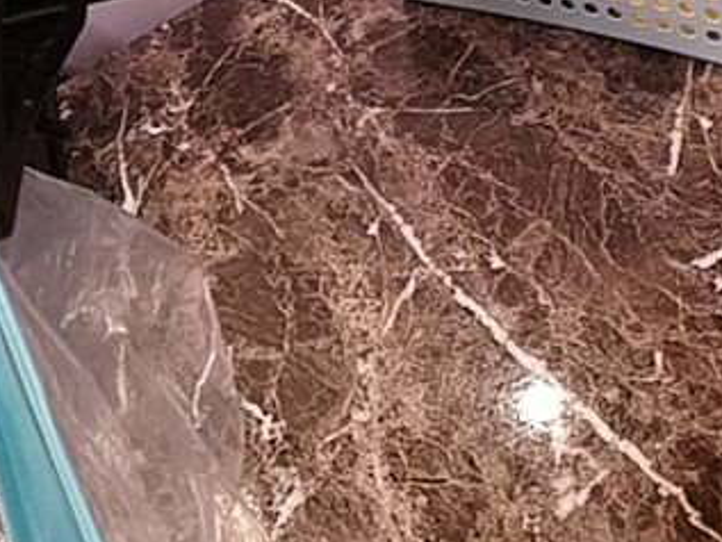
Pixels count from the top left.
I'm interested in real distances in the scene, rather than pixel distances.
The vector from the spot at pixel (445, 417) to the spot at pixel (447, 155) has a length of 153 millimeters.
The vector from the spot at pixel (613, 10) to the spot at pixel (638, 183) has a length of 109 millimeters.
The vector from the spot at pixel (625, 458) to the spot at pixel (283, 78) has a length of 331 millimeters.
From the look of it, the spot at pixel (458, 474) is 324 millimeters from the camera.
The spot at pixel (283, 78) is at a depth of 510 millimeters.
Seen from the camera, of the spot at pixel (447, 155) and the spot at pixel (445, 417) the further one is the spot at pixel (447, 155).
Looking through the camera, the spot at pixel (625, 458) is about 304 millimeters away.
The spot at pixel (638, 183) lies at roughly 377 millimeters from the camera.
